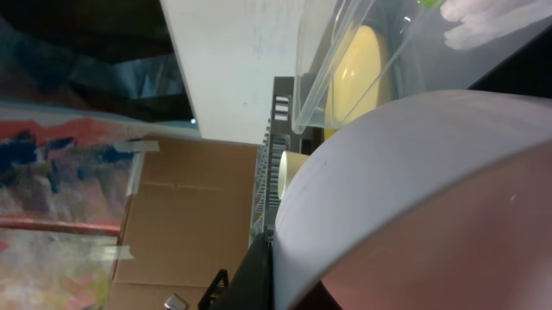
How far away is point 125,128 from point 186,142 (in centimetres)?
27.7

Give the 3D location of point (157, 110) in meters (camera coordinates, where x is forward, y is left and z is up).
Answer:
(1.145, 0.476, 0.177)

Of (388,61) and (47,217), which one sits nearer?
(388,61)

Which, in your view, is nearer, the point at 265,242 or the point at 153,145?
the point at 265,242

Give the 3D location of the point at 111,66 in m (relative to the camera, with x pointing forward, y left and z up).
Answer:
(0.912, 0.531, 0.286)

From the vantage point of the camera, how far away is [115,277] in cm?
104.4

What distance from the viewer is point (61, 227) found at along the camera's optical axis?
3.544 ft

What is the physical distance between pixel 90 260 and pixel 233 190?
59.9 cm

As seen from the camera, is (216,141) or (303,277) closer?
(303,277)

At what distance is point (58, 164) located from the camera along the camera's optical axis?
3.782 feet

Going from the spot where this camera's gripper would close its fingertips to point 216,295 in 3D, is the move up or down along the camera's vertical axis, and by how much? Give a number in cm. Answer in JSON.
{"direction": "down", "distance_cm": 24.2}

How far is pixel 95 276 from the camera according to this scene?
1.04 m

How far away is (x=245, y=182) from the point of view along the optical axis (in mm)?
1207

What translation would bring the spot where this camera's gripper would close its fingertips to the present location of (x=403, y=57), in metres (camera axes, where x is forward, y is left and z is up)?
(0.162, -0.120, 0.124)

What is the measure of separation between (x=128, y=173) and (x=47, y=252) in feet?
1.32

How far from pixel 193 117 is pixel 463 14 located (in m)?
1.03

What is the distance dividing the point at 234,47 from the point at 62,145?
960mm

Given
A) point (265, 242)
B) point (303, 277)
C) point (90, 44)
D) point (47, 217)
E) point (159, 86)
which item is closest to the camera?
point (303, 277)

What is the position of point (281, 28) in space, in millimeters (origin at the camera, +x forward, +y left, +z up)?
(628, -18, 281)

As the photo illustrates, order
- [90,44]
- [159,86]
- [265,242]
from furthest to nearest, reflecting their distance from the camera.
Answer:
[159,86]
[90,44]
[265,242]

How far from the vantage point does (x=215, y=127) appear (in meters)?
1.14

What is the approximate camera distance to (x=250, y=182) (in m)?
1.21

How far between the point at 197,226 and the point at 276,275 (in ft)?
3.72

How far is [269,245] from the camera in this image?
0.269ft

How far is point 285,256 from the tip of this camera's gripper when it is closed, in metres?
0.02

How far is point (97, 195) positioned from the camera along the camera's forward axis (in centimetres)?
113.1

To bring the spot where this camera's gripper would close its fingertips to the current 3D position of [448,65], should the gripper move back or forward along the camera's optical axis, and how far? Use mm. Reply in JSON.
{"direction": "forward", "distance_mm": 103}
